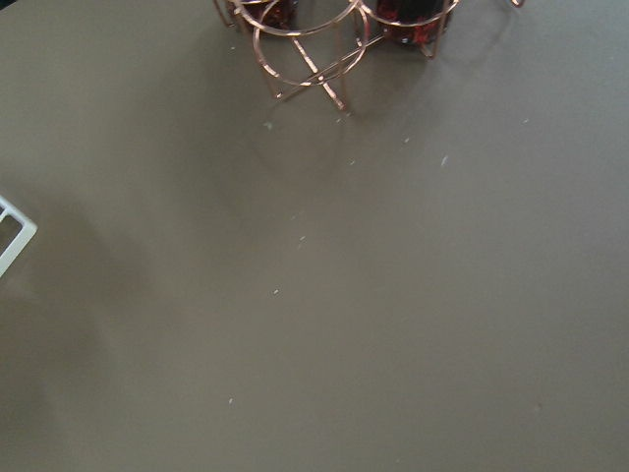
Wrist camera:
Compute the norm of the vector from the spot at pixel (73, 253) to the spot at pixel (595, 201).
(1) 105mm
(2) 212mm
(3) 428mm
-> (3)
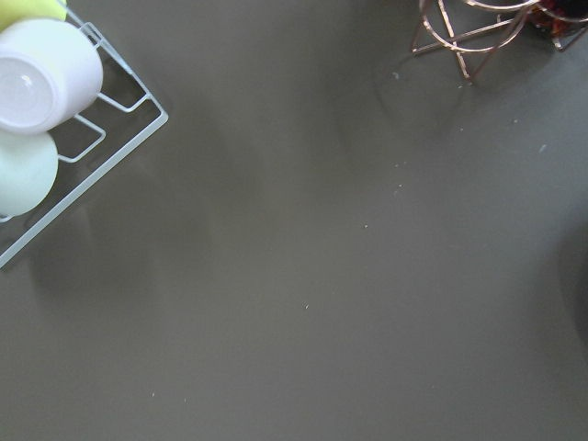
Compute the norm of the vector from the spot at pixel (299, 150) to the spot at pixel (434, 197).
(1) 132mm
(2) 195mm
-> (1)
